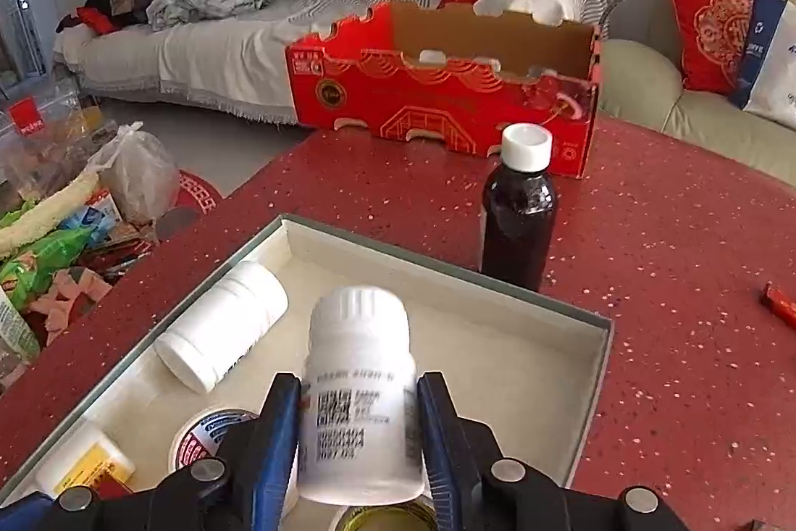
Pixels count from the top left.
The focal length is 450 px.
Operator: Camera distance of the printed label (cm)? Reply in plain English.
Robot: The printed label appears at a camera distance of 10.2 cm.
Operator: Find the depth of the white cap. Give it in cm. Reply in plain English.
Robot: From the viewpoint of this photo, the white cap is 19.0 cm away.
Operator: How much is the width of the printed label (cm)? Reply in plain English.
Robot: A grasp on the printed label requires a jaw opening of about 2.7 cm.
Operator: How far would I have to move to get from the white cap located at [526, 148] to the printed label located at [359, 399] in a straight line (cm)? Reply in plain English.
Robot: The distance from the white cap to the printed label is 14.6 cm.
